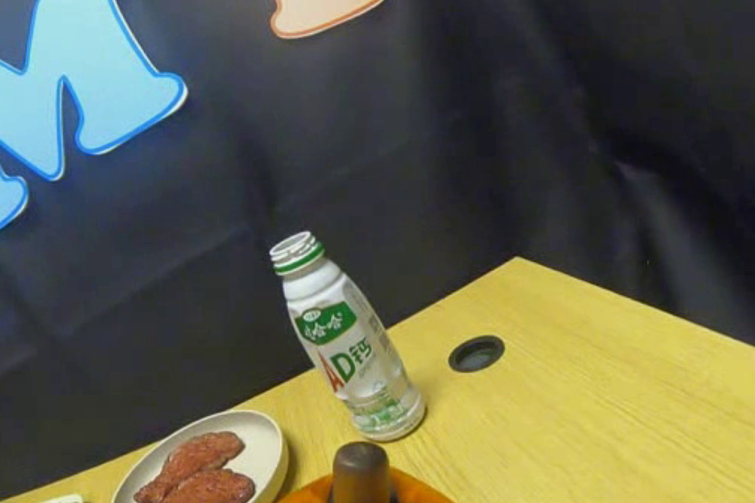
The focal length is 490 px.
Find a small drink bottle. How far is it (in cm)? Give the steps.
Position in the image: (349, 339)
Edge pixels: (310, 357), (379, 317)
Size in the image = √((379 − 310)² + (357 − 317)²) = 80 px
Actual size ≈ 6.0 cm
Distance = focal length × actual size ÷ size in the image = 490 × 6.0 ÷ 80 = 36.8 cm
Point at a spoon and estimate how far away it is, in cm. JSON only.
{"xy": [360, 496], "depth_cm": 10.7}
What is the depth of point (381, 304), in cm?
63.0
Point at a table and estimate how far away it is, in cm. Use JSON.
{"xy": [664, 475], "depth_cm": 22.5}
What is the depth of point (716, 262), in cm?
53.9
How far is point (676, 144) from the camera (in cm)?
50.5
